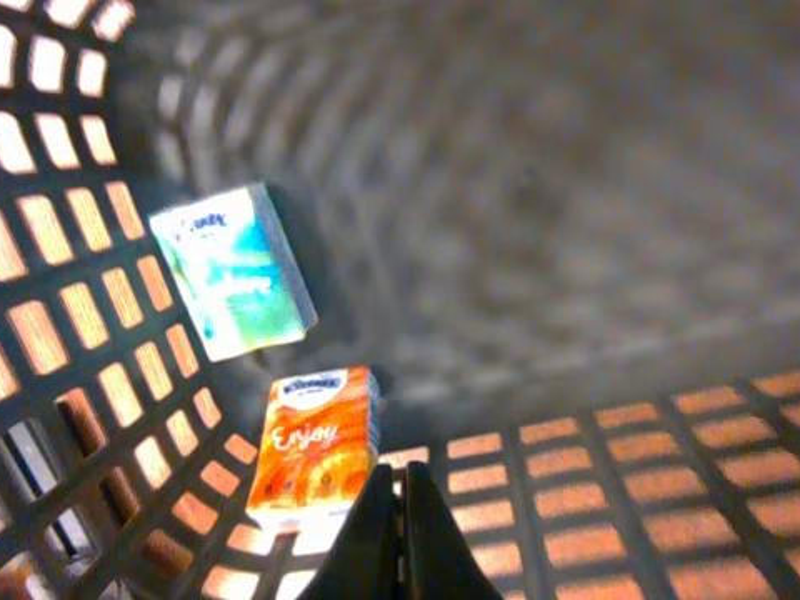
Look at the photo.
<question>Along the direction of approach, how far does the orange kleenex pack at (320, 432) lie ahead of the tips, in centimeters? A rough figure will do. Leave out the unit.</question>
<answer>12</answer>
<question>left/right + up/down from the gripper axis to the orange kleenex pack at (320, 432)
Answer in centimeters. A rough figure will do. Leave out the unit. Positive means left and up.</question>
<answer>4, -9</answer>
